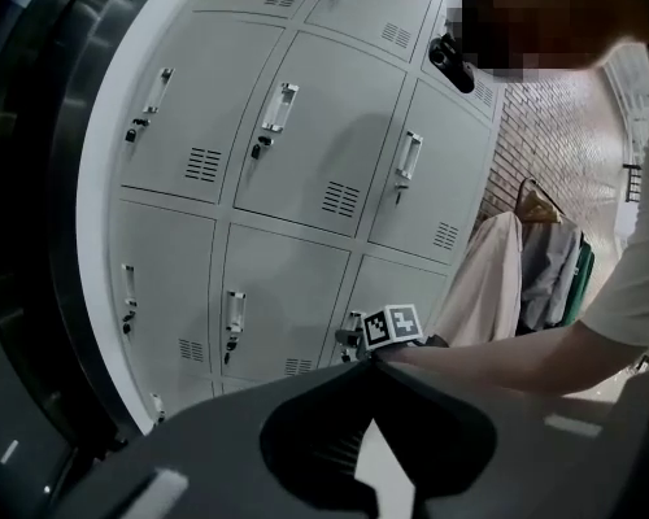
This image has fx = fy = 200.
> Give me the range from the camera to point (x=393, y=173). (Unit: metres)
0.38
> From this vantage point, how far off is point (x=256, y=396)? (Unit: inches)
3
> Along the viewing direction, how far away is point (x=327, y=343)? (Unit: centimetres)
45
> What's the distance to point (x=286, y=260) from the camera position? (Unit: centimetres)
40
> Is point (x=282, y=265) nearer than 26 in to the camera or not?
Yes
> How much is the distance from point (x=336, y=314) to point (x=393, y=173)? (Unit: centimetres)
34
